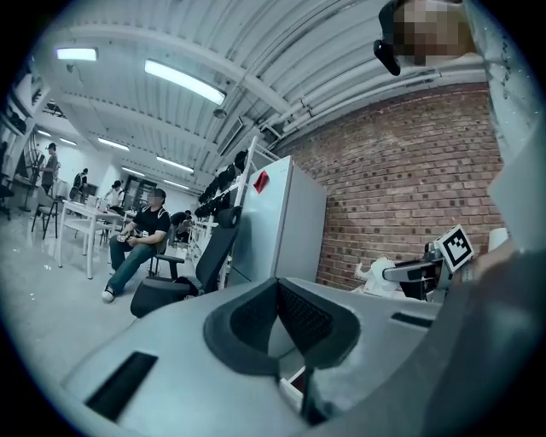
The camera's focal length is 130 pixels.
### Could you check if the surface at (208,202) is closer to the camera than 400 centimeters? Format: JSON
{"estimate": true}

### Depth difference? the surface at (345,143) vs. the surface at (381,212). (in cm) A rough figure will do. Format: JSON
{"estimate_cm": 35}

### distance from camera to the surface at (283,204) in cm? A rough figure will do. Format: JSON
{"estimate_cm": 75}

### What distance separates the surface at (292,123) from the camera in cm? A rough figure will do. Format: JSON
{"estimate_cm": 149}

